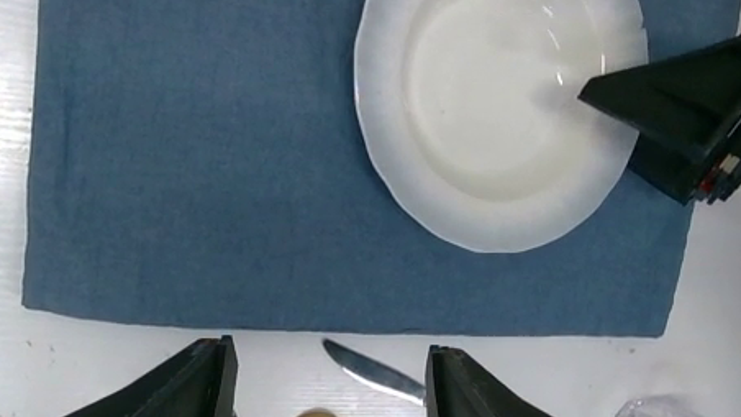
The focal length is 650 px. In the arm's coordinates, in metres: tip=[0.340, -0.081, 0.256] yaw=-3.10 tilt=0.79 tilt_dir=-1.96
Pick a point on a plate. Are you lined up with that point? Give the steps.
Plate: at (500, 4)
Going straight down, the gripper lands at: (179, 245)
Gap right in the picture ≈ 0.201 m
Gap up in the picture ≈ 0.147 m
Picture right, in the arm's axes = (cos(yaw), sin(yaw)) = (cos(-3.10), sin(-3.10)) = (-0.999, -0.042)
Picture up, in the arm's axes = (-sin(yaw), cos(yaw)) = (0.042, -0.999)
Move = gap right × picture right + gap up × picture up = 0.201 × (-0.999, -0.042) + 0.147 × (0.042, -0.999) = (-0.195, -0.155) m
Target = tip + move = (0.340, -0.081) + (-0.195, -0.155) = (0.145, -0.236) m
Distance to move = √((-0.195)² + (-0.155)²) = 0.249 m
Lined up (within 0.02 m)? 0.249 ≥ 0.02, so no
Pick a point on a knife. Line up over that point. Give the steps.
Knife: at (361, 368)
Going straight down, the gripper lands at: (179, 245)
Gap right in the picture ≈ 0.116 m
Gap up in the picture ≈ -0.089 m
Picture right, in the arm's axes = (cos(yaw), sin(yaw)) = (cos(-3.10), sin(-3.10)) = (-0.999, -0.042)
Picture up, in the arm's axes = (-sin(yaw), cos(yaw)) = (0.042, -0.999)
Move = gap right × picture right + gap up × picture up = 0.116 × (-0.999, -0.042) + (-0.089) × (0.042, -0.999) = (-0.120, 0.084) m
Target = tip + move = (0.340, -0.081) + (-0.120, 0.084) = (0.220, 0.003) m
Distance to move = √((-0.120)² + 0.084²) = 0.146 m
Lined up before moving (within 0.02 m)? 0.146 ≥ 0.02, so no
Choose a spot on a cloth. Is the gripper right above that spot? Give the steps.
Cloth: at (209, 196)
Going straight down, the gripper lands at: (179, 245)
Gap right in the picture ≈ 0.017 m
Gap up in the picture ≈ 0.027 m
Picture right, in the arm's axes = (cos(yaw), sin(yaw)) = (cos(-3.10), sin(-3.10)) = (-0.999, -0.042)
Picture up, in the arm's axes = (-sin(yaw), cos(yaw)) = (0.042, -0.999)
Move = gap right × picture right + gap up × picture up = 0.017 × (-0.999, -0.042) + 0.027 × (0.042, -0.999) = (-0.016, -0.028) m
Target = tip + move = (0.340, -0.081) + (-0.016, -0.028) = (0.324, -0.109) m
Distance to move = √((-0.016)² + (-0.028)²) = 0.032 m
Lined up (within 0.02 m)? 0.032 ≥ 0.02, so no
